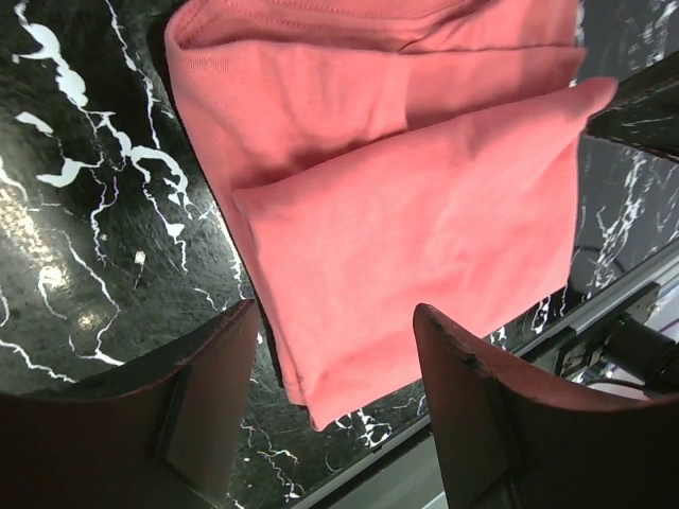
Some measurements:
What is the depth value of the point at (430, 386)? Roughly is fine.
13 centimetres
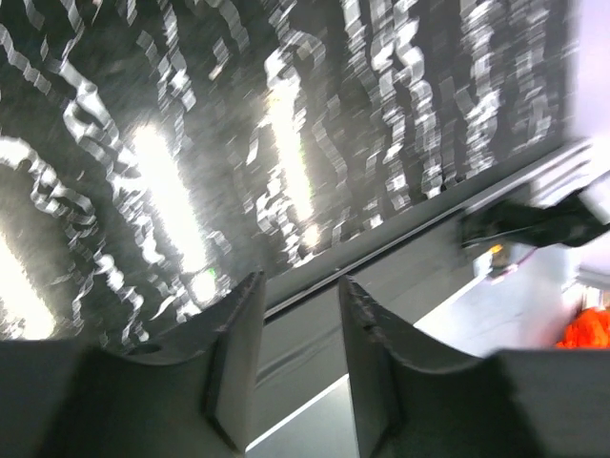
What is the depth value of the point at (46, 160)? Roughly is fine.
25 centimetres
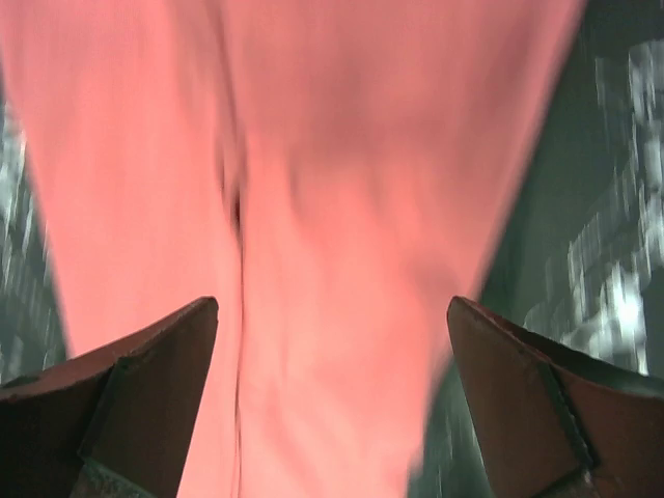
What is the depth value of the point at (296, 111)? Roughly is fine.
19 centimetres
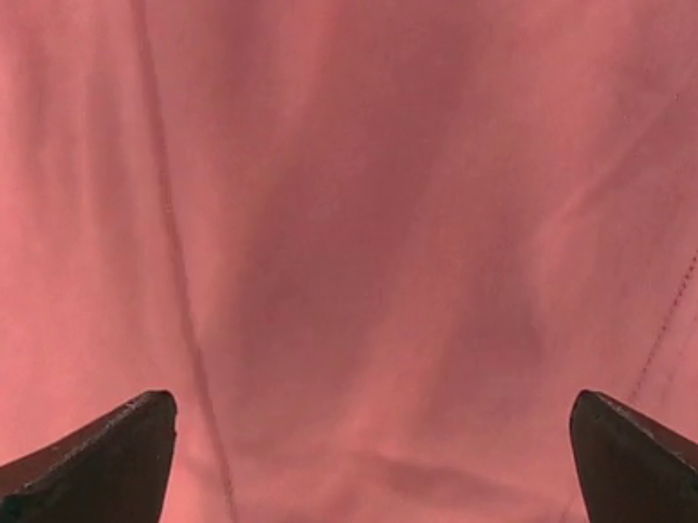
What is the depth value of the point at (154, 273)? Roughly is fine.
17 centimetres
